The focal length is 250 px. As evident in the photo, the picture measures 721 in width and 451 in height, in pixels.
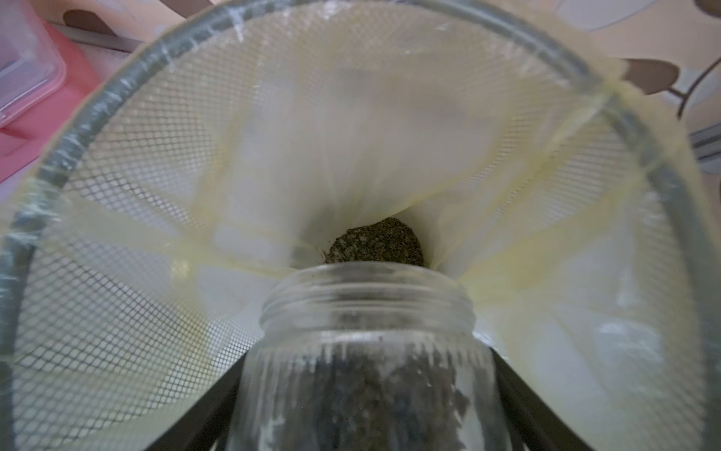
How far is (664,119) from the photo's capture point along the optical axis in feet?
0.321

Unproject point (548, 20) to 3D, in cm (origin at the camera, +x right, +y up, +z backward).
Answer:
(7.7, 7.9, -10.6)

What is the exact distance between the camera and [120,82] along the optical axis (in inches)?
4.08

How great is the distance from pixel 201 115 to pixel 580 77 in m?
0.174

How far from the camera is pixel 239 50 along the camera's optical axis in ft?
0.390

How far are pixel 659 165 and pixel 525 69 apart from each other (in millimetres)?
63

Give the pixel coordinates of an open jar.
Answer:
(366, 351)

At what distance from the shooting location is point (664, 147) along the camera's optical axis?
9.6cm

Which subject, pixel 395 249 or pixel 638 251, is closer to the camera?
pixel 638 251

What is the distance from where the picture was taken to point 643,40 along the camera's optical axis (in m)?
0.267

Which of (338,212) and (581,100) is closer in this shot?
(581,100)

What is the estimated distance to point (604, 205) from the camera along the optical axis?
110mm

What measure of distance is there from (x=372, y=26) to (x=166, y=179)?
0.408 feet

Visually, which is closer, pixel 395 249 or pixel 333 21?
pixel 333 21

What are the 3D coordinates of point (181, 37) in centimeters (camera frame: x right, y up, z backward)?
(-8.0, 7.3, -10.8)

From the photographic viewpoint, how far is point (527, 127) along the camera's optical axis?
128 mm

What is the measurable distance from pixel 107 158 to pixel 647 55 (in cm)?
47.9

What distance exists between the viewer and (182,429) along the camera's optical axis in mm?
69
